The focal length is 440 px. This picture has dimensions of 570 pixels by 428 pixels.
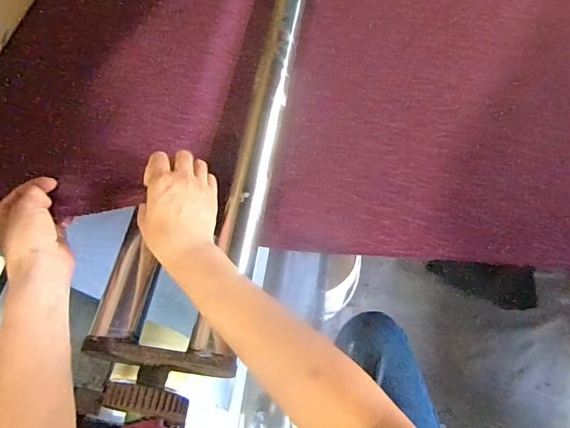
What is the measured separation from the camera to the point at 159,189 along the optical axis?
43.9 cm

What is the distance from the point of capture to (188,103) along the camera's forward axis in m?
0.589

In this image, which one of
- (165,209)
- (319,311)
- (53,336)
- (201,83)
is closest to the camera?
(53,336)

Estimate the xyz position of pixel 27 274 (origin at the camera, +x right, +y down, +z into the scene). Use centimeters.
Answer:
(-23.0, 5.6, 39.2)

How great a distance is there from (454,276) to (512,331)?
0.890 feet

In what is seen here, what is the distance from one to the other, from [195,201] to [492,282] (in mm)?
1428

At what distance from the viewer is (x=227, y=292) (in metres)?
0.411

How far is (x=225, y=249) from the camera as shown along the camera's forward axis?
48.1cm

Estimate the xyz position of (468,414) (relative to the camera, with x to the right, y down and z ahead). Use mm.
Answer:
(624, 682, 1422)

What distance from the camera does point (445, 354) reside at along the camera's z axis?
4.974 ft

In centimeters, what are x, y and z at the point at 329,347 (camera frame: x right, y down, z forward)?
(3.9, 11.8, 37.4)

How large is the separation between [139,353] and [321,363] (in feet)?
0.588

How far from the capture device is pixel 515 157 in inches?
63.97

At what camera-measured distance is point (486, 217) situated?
159.8 cm

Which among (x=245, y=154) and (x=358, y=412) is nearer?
(x=358, y=412)

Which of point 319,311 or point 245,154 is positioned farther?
point 319,311

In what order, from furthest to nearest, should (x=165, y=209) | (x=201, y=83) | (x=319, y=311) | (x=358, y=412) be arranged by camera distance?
(x=319, y=311), (x=201, y=83), (x=165, y=209), (x=358, y=412)

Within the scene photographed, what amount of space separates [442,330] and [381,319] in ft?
3.433

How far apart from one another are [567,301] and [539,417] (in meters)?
0.415

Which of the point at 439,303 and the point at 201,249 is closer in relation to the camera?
the point at 201,249

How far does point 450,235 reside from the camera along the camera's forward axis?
1.595 meters

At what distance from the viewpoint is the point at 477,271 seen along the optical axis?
1581mm

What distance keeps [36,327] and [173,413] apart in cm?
14.8
